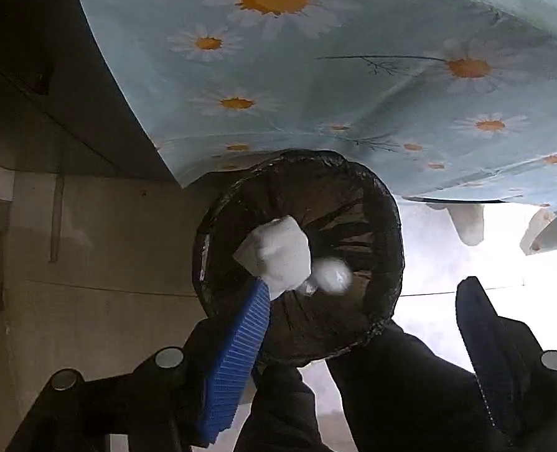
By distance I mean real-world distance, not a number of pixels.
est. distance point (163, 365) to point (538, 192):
610 mm.
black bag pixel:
(365, 222)
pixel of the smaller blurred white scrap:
(333, 275)
